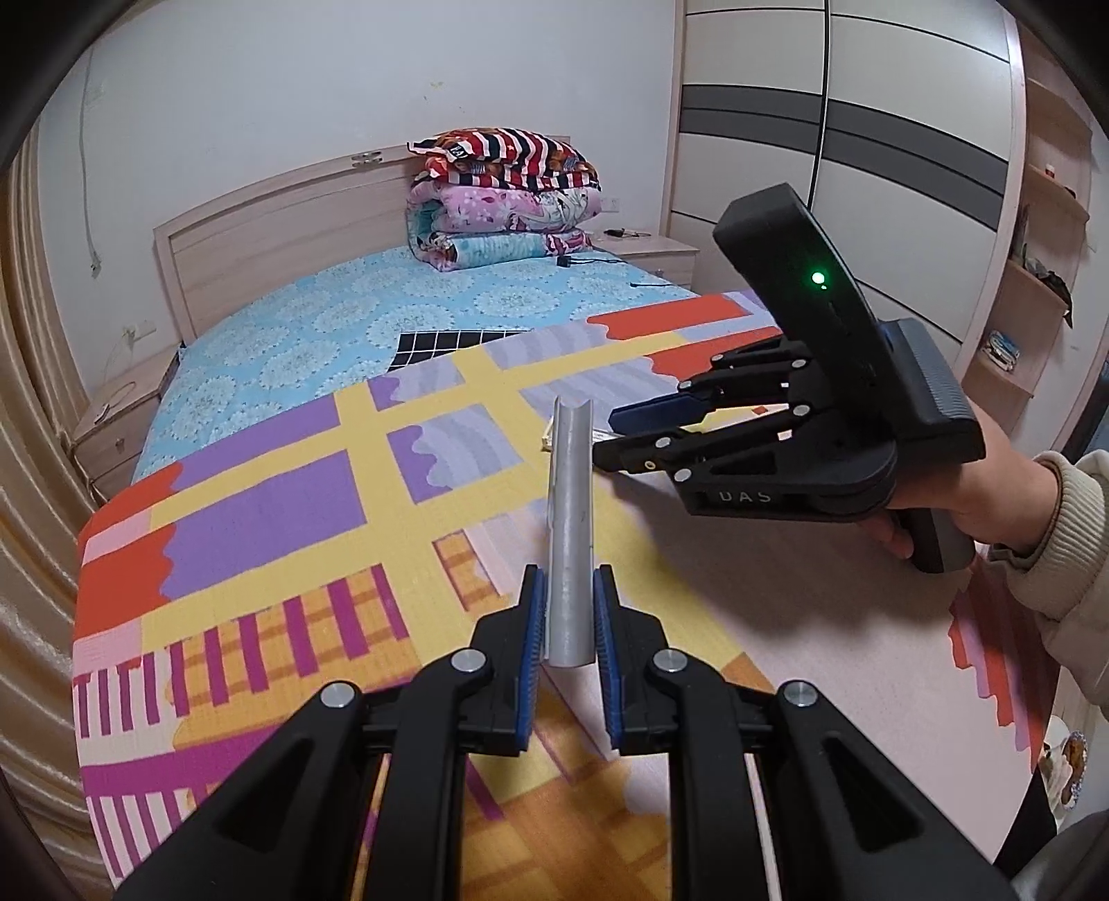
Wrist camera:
Prompt: Between the wardrobe at x=832, y=174 and the blue patterned sheet at x=333, y=326, what's closest to the camera?
Response: the blue patterned sheet

Prompt: How far are the long grey plastic strip at x=572, y=520 and the wardrobe at x=832, y=174 from each other? Round it.
Response: 77 inches

Prompt: depth from camera for the long grey plastic strip at x=572, y=520
Round it.
Response: 5 inches

